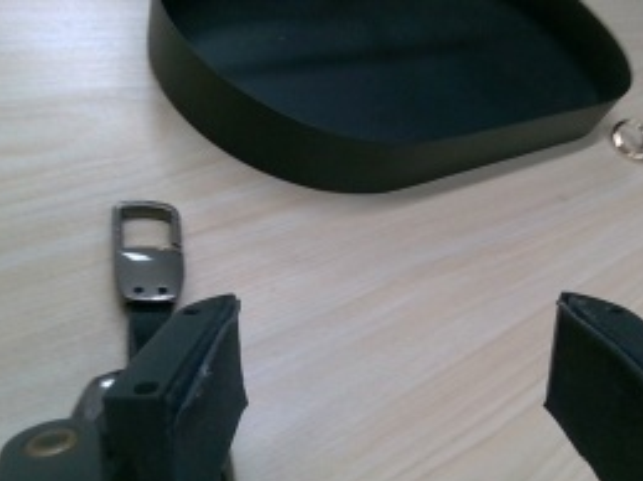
To be placed on the black tray near (366, 95), does the shiny metal clasp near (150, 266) have to go down or up in the frame?
A) up
B) down
A) up
is the shiny metal clasp narrow enough for a gripper opening of 4 cm?
A) No
B) Yes
B) Yes
The black tray near (366, 95) stays put; if you carried the shiny metal clasp there, would you move it right or left across the image?
A) right
B) left
A) right
The shiny metal clasp is staying where it is; to get the black tray near (366, 95) there, must it go farther from the camera or closer to it?
A) farther
B) closer
B) closer
